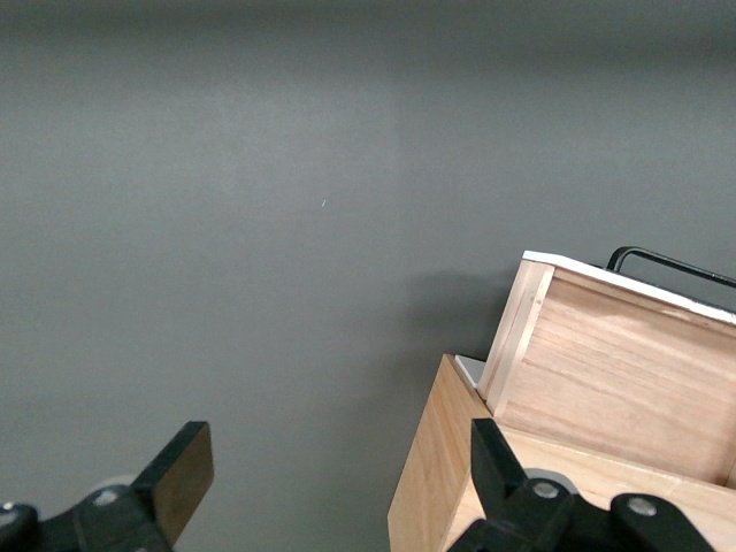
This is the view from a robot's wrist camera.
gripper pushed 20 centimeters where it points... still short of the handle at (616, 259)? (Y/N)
Y
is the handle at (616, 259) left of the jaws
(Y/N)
N
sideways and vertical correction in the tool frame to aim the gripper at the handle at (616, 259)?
right 25.1 centimeters / up 5.9 centimeters
